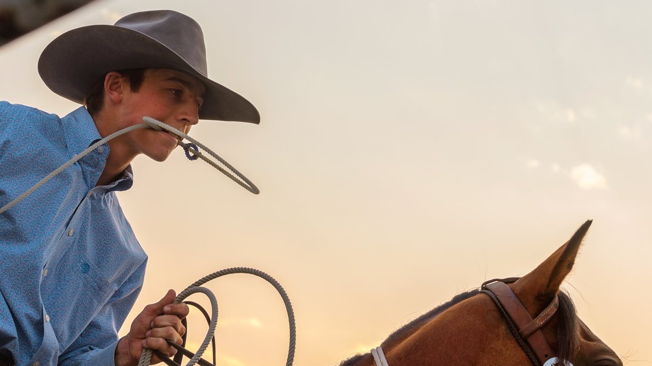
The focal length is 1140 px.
<question>please estimate depth for the cowboy
Use feet.</question>
<answer>6.3</answer>
<question>What is the real-world size of the felt brim hat located at 140,51 at its longest? Use feet.</question>
<answer>1.4</answer>
